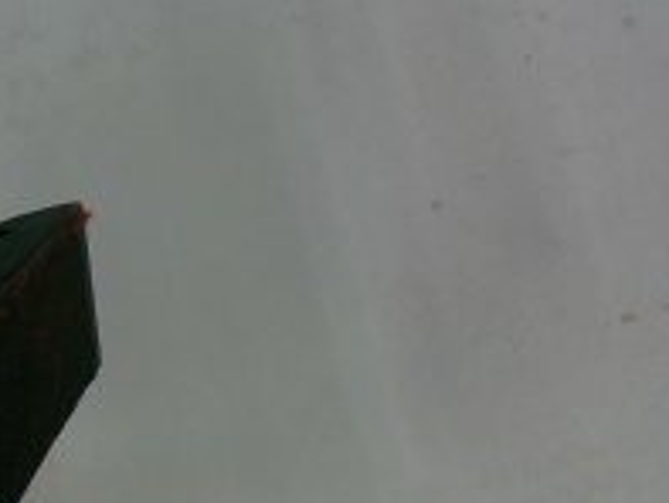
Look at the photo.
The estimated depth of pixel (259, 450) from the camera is 0.226 metres.
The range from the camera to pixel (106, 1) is 0.194 metres.
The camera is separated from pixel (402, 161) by 0.194 metres.
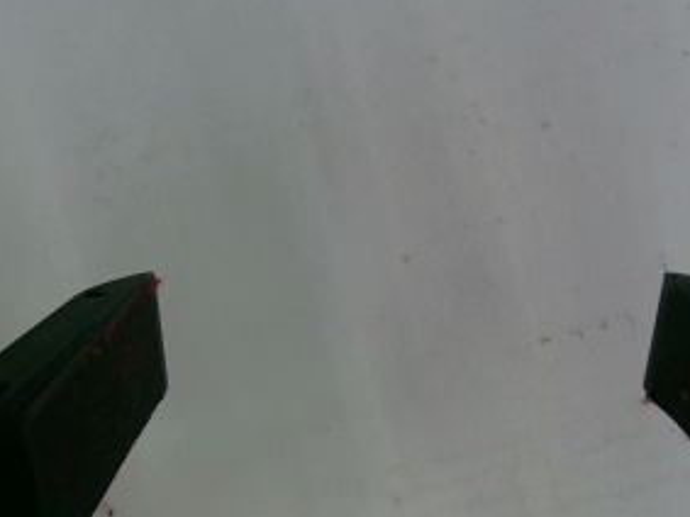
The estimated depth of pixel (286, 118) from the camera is 0.190 metres.
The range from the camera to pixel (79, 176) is 0.206 metres.
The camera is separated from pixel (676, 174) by 0.186 metres.
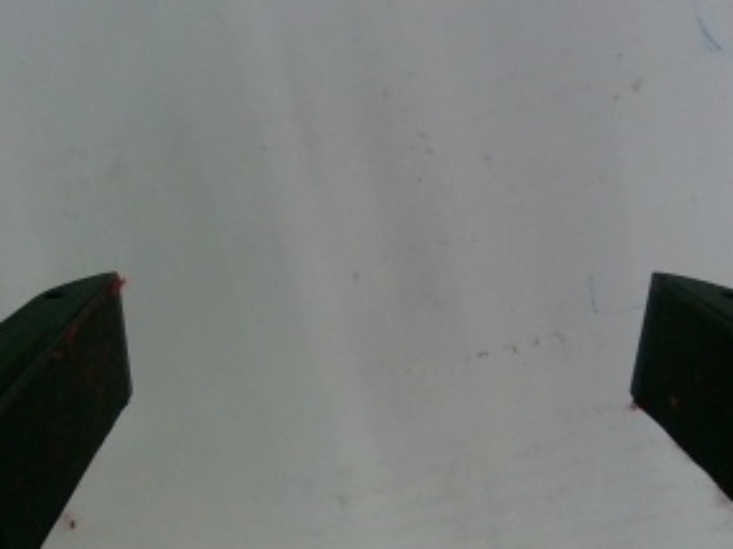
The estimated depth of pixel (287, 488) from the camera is 0.246 metres.
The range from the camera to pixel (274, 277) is 0.222 metres.
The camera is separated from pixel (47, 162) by 0.211 metres.
